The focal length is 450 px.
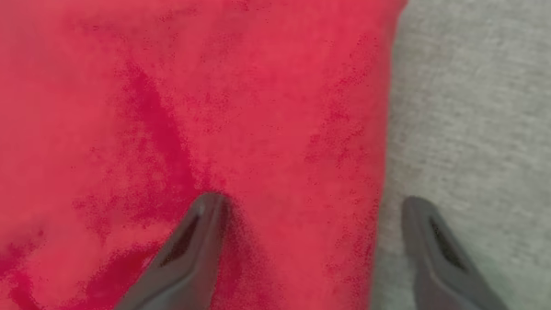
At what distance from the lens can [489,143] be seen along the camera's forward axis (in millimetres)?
94

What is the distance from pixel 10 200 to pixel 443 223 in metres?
0.102

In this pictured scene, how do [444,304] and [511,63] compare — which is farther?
[511,63]

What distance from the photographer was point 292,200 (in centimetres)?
9.9

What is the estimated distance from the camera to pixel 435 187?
9.6 centimetres

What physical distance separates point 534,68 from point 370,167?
0.043 metres

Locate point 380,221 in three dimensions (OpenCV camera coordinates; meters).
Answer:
(0.024, 0.015, 0.100)

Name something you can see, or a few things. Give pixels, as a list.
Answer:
- red cloth (99, 87)

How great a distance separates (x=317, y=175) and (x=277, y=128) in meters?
0.013

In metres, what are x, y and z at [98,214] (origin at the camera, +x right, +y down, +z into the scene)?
(-0.041, 0.014, 0.110)

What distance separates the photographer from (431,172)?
97mm

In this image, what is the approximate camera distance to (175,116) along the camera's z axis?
11.0cm

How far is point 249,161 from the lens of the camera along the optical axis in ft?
0.338

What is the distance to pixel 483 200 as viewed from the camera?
92 millimetres

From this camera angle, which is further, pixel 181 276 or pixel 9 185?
pixel 9 185

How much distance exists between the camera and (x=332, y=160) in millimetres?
96
